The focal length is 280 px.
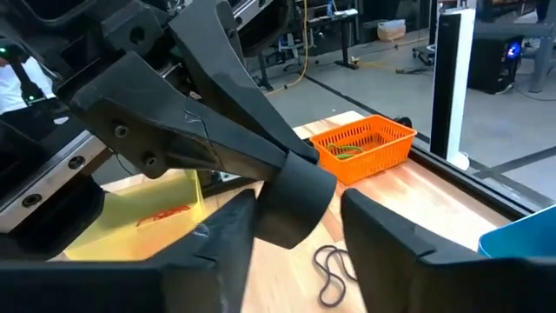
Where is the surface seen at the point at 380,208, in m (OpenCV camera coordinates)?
(0.032, 0.017, 0.086)

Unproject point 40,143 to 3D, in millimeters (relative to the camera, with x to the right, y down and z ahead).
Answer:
(-95, -4, 113)

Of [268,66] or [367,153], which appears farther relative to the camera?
[268,66]

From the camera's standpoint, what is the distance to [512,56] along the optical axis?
2.417 m

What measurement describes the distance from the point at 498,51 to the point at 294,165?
10.266ft

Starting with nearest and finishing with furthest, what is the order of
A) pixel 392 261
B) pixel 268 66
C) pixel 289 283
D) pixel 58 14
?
pixel 392 261 → pixel 58 14 → pixel 289 283 → pixel 268 66

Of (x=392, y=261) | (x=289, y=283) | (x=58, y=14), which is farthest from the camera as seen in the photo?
(x=289, y=283)

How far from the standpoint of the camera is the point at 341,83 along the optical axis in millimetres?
3707

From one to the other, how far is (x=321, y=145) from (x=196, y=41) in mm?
451

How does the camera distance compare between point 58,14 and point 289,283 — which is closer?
point 58,14

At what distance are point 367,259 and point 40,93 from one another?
1696 millimetres

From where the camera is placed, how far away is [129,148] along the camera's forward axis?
0.369ft

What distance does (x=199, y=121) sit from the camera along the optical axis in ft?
0.334

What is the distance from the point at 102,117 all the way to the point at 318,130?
0.610 metres

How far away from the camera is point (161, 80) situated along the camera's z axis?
0.335 feet

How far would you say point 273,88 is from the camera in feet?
12.933

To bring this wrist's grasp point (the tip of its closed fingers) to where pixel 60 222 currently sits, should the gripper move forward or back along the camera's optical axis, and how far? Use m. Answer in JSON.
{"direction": "forward", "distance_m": 0.018}

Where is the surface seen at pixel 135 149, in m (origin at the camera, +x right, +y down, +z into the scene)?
(-0.057, -0.002, 0.115)

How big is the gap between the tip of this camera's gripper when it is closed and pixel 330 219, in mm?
317

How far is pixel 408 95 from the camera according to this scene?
115.53 inches

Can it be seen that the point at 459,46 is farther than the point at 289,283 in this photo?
Yes

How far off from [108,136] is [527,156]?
89.50 inches

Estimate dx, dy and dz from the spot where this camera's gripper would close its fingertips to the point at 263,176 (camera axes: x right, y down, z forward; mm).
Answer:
(-15, -10, -3)

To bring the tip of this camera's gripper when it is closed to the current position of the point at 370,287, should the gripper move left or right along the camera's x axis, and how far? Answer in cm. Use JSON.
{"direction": "right", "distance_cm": 1.7}

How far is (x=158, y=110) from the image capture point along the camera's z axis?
10.1 cm

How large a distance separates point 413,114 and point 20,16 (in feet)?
9.071

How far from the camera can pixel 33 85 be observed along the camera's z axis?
1.288 metres
